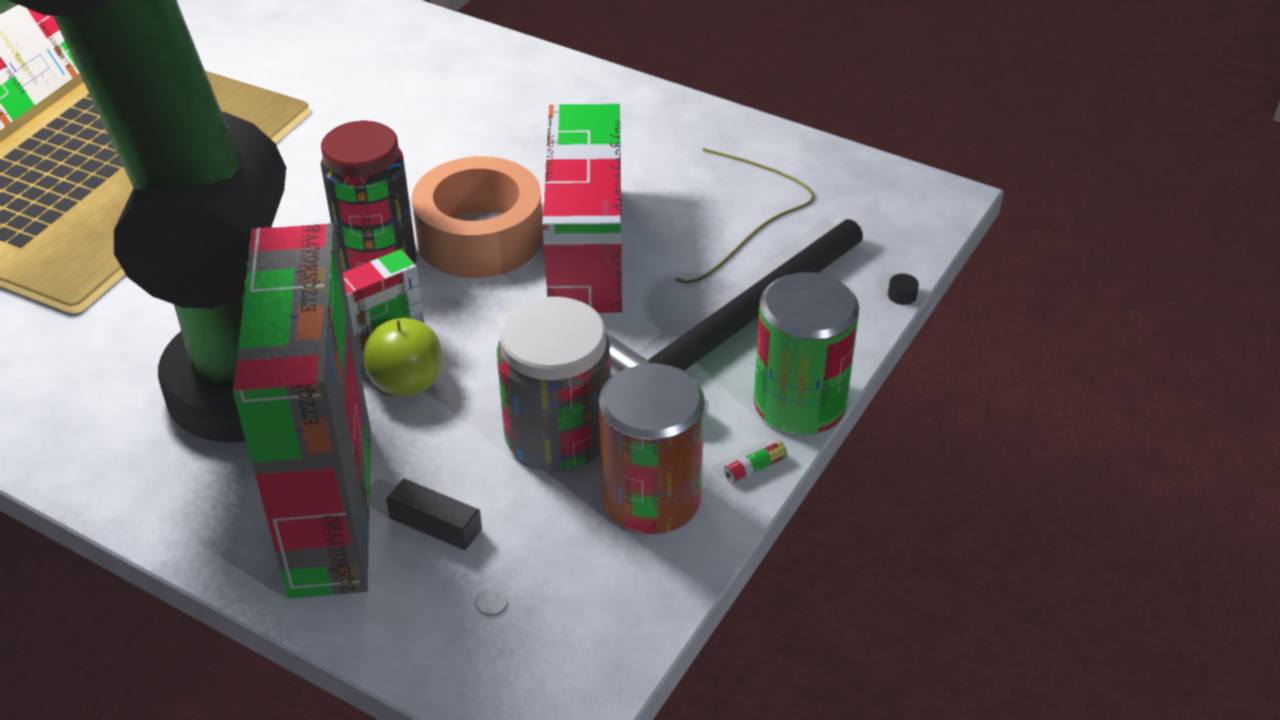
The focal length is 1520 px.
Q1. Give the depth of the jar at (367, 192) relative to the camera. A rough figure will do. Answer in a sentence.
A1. As far as I can tell, the jar at (367, 192) is 1.2 meters from the camera.

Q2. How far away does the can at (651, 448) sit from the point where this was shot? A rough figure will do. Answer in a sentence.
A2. From the viewpoint of this photo, the can at (651, 448) is 1.0 meters away.

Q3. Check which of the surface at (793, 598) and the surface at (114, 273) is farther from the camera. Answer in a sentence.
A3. Of the surface at (793, 598) and the surface at (114, 273), the camera is farther from the surface at (793, 598).

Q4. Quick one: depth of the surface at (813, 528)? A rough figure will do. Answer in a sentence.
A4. The z-distance from the camera to the surface at (813, 528) is 2.2 meters.

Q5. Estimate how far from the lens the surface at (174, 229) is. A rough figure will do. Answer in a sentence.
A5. The distance between the lens and the surface at (174, 229) is 1.0 meters.

